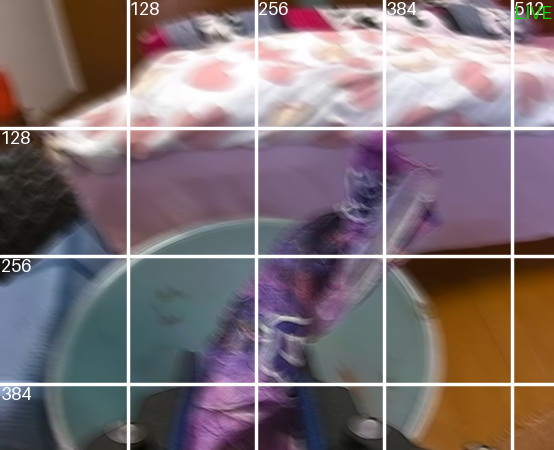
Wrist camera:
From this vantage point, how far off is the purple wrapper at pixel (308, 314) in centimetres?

11.4

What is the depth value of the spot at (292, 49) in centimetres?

93.0

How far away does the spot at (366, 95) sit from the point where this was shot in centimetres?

70.9

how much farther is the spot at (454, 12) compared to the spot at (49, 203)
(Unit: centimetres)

130.6

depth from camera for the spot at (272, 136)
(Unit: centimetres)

72.8

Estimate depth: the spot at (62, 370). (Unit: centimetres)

18.8

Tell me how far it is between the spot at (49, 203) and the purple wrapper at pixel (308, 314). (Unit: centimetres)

10.1

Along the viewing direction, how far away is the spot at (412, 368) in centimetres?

19.7

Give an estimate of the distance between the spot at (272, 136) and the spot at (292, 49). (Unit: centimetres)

35.5

